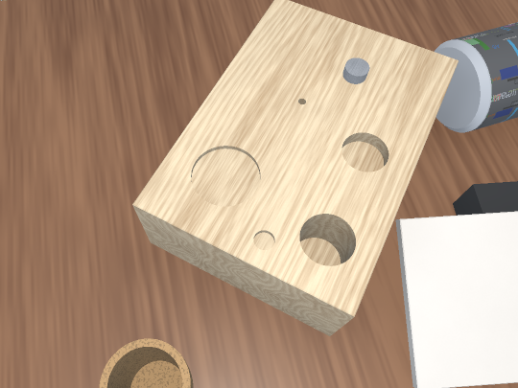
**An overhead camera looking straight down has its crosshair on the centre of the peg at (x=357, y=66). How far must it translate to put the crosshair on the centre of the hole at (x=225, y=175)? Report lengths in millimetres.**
111

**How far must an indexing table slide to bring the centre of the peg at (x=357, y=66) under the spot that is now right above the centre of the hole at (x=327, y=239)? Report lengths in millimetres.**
117

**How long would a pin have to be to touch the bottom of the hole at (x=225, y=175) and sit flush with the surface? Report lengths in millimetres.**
3

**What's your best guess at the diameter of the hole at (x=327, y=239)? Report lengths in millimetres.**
30

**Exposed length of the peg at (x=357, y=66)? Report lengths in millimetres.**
7

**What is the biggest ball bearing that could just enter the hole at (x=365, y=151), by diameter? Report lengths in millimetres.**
27

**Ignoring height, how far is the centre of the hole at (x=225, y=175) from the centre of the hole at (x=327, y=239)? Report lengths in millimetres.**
68

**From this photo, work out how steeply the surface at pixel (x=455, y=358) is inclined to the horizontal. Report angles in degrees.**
20

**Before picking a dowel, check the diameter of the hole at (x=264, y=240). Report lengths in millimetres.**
11

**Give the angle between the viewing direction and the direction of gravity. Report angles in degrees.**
27

